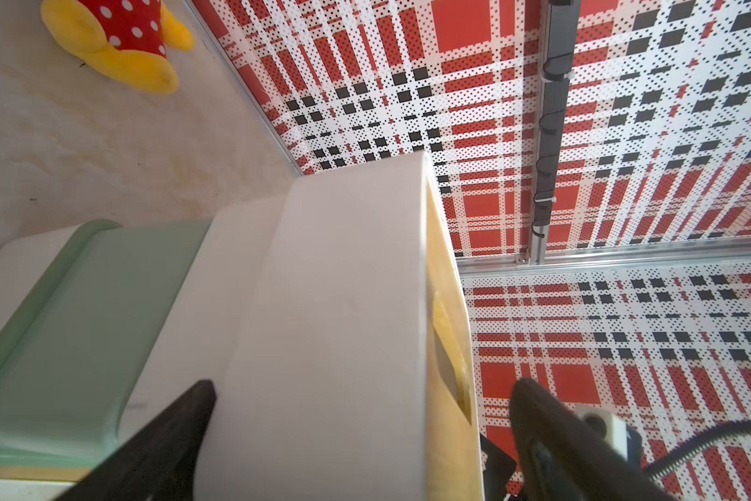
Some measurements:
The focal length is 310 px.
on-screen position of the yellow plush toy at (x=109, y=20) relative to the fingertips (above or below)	Above
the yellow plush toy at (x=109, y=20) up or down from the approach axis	Up
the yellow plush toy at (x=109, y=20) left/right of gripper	Left
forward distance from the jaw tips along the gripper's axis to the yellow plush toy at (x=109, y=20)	24.9cm
